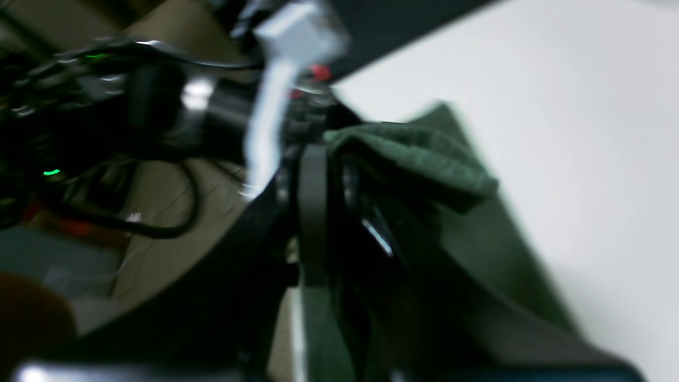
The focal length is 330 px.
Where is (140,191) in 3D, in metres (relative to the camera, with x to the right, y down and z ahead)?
(-1.167, 0.001, 1.970)

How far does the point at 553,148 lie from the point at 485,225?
0.07 m

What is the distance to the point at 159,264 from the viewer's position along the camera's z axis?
1598 millimetres

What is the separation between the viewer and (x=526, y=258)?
0.21 m

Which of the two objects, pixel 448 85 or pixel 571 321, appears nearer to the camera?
pixel 571 321

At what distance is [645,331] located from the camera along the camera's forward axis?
0.17 metres

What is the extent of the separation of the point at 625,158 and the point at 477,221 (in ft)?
0.32

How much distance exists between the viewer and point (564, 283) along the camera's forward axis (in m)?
0.19

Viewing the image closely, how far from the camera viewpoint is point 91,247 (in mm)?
1661

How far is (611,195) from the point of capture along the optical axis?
199mm

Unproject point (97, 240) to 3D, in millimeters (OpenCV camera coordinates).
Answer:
(-1228, 250, 1699)

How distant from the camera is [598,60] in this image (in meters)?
0.24

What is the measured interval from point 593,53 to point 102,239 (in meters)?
2.07

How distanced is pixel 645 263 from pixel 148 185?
7.223ft

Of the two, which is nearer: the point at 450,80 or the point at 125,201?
the point at 450,80

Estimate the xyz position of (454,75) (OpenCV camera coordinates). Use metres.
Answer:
(0.103, -0.103, 0.292)

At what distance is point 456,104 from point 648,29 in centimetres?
13.9

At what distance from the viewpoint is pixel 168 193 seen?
1.83 metres

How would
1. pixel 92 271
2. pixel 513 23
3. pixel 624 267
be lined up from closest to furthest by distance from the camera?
pixel 624 267, pixel 513 23, pixel 92 271

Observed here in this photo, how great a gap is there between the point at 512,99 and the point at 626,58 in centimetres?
7.6

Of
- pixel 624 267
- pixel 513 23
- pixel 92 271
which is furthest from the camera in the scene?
pixel 92 271

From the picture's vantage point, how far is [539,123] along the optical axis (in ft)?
0.78

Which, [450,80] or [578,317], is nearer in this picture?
[578,317]
